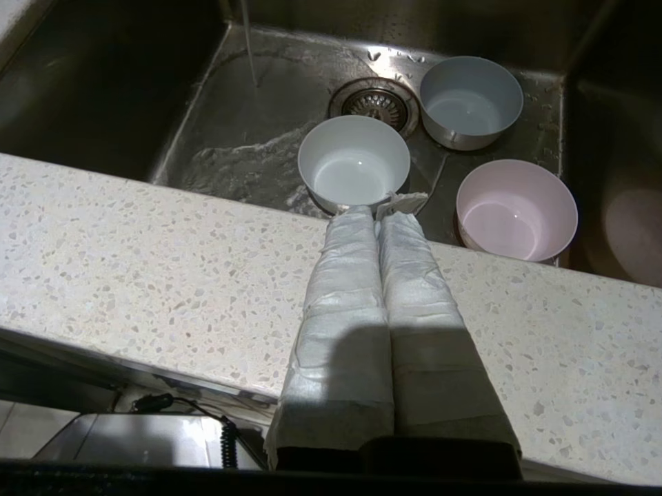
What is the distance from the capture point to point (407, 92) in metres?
0.583

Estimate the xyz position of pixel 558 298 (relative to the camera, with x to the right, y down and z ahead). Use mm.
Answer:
(115, 26, 222)

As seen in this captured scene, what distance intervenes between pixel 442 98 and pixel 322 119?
161 millimetres

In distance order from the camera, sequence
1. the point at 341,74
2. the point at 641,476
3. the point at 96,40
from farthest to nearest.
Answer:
the point at 341,74, the point at 96,40, the point at 641,476

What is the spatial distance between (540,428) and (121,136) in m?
0.469

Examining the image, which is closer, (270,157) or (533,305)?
(533,305)

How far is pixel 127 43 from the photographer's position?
456 millimetres

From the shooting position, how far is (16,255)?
23.5 cm

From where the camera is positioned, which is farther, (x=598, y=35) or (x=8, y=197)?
(x=598, y=35)

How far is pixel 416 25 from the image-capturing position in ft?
1.902

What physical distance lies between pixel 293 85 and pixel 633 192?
0.413 meters

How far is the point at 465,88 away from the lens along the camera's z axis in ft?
1.898

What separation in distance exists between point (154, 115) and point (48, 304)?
35.9 cm

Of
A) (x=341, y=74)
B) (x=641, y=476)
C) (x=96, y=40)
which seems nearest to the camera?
(x=641, y=476)

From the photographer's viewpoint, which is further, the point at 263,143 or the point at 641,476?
the point at 263,143

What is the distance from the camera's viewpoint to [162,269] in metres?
0.230

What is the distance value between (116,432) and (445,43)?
860 millimetres

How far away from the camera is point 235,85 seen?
59.7 cm

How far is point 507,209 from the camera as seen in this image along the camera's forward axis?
52.9 cm

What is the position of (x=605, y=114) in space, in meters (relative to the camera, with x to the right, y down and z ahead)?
(0.295, -0.144, 0.471)

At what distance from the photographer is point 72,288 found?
0.744 feet

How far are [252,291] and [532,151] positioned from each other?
0.474m

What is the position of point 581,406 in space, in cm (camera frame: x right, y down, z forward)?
(11.5, 7.3, 20.1)
